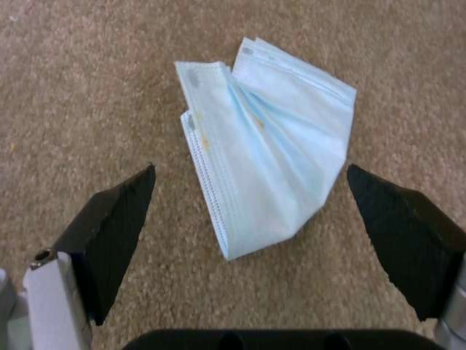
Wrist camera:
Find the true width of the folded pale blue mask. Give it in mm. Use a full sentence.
The folded pale blue mask has a width of 112 millimeters.

